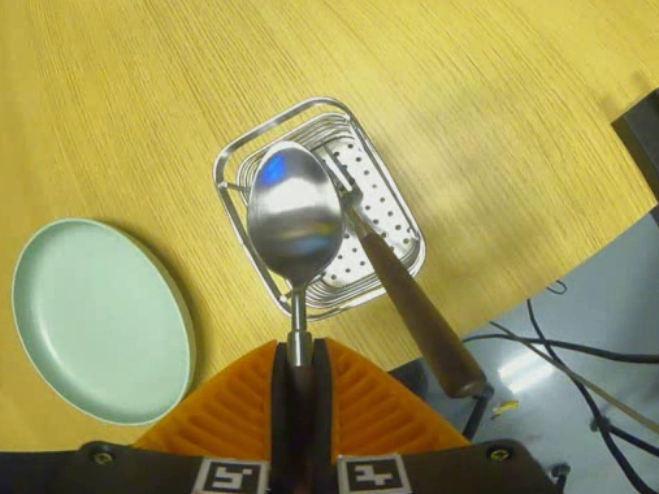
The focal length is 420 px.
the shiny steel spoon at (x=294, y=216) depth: 13.5 centimetres
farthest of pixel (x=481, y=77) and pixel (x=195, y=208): Pixel (x=195, y=208)
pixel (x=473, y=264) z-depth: 25.4 centimetres
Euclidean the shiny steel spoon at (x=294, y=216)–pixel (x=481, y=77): 19.8 centimetres
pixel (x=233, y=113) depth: 28.6 centimetres
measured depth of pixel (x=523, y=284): 24.8 centimetres
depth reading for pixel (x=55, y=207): 32.5 centimetres
